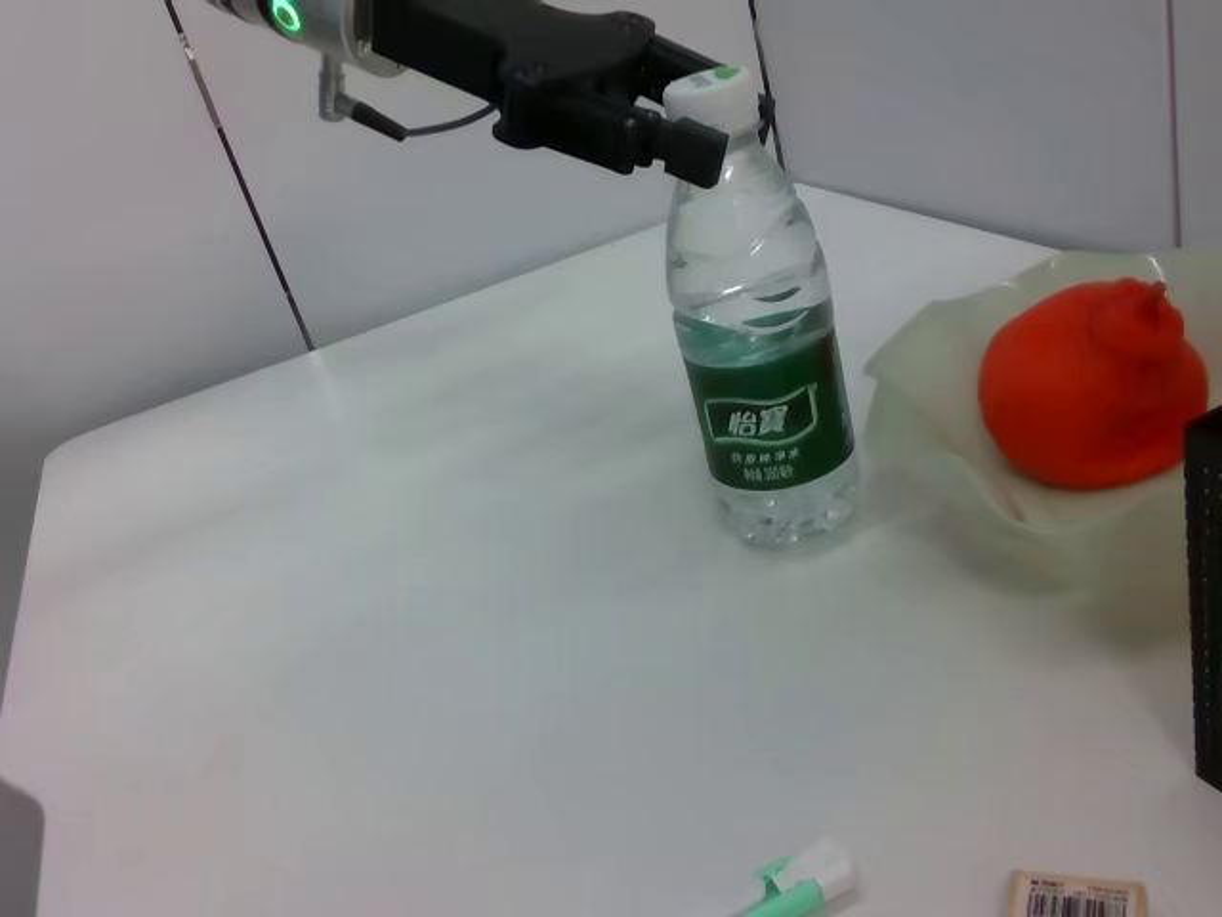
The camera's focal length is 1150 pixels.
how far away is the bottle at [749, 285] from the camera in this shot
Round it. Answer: roughly 0.41 m
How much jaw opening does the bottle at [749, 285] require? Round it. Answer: roughly 0.06 m
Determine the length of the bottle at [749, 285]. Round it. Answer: roughly 0.18 m
